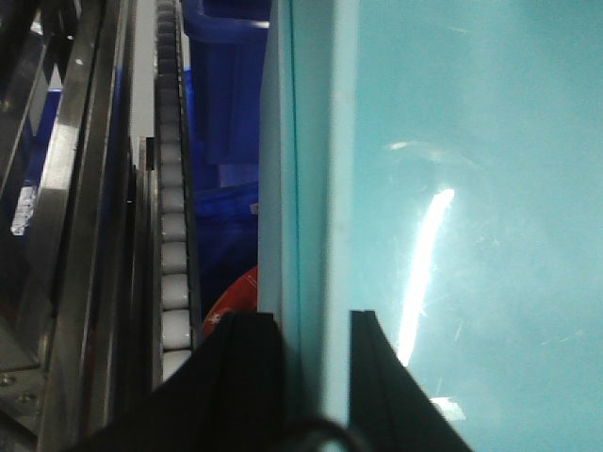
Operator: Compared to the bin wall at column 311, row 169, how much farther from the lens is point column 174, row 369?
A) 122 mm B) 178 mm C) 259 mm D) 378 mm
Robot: C
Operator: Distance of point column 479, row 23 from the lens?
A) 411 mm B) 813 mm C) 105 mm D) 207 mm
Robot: D
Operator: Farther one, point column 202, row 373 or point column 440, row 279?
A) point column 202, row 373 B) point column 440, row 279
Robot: B
